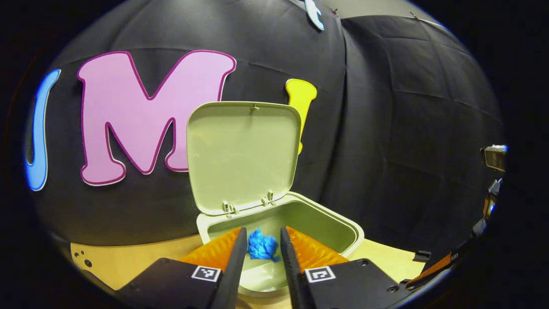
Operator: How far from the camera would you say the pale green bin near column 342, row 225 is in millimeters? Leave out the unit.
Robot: 223
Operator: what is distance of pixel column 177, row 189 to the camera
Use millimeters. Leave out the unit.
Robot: 295
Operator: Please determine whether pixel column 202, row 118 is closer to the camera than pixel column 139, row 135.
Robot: Yep
